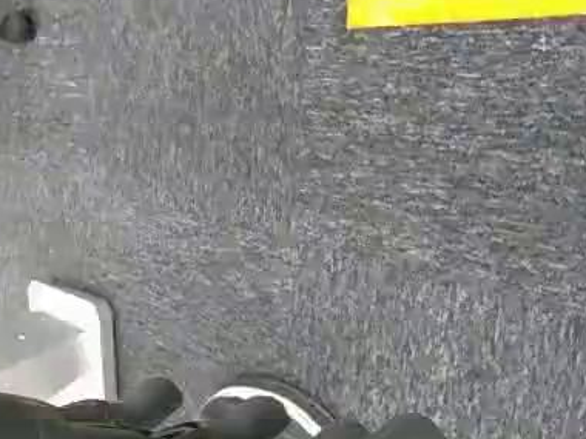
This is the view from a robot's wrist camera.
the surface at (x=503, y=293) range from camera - 47 cm
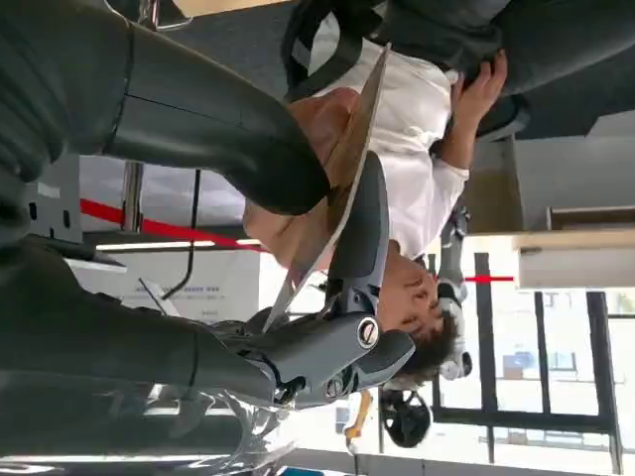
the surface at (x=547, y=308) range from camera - 507 cm
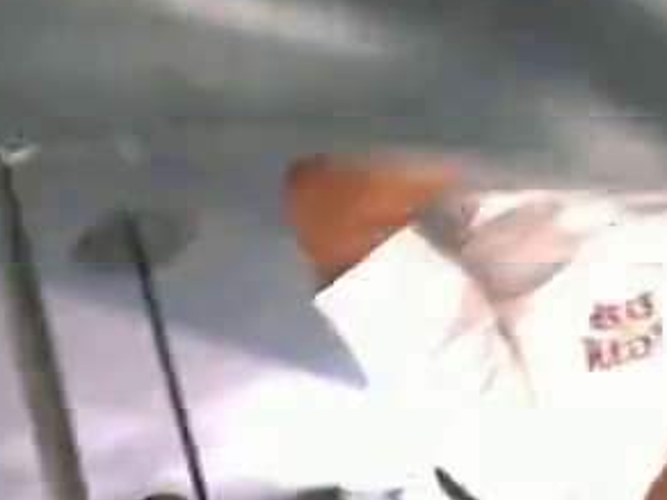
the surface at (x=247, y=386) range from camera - 361 cm
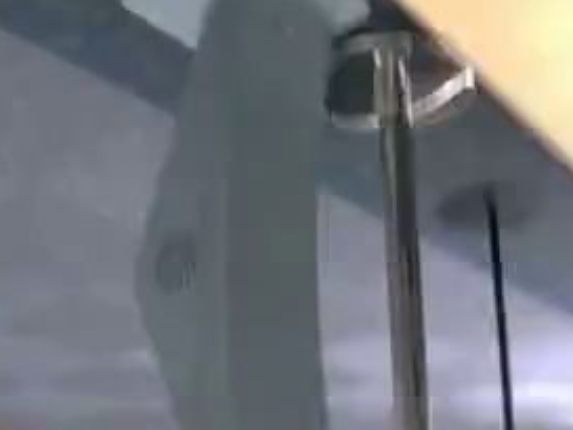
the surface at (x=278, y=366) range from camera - 128 cm
